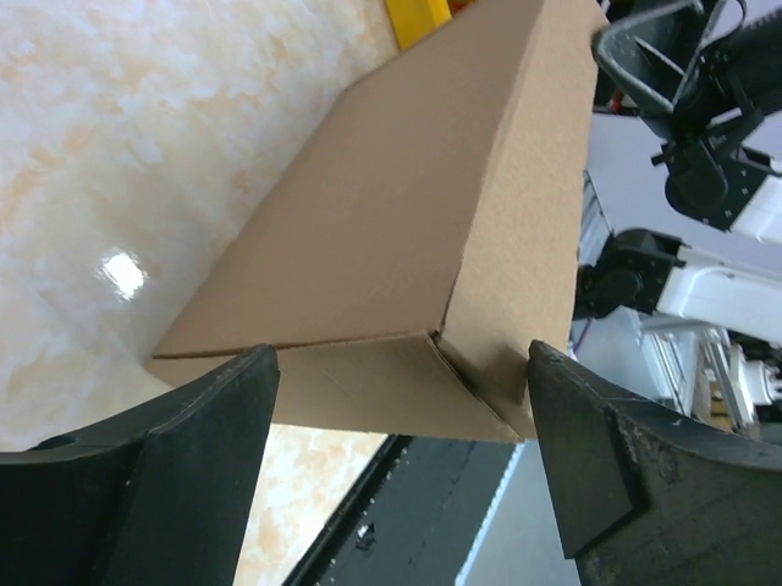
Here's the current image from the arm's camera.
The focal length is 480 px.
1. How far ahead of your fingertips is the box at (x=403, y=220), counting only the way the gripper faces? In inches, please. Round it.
2
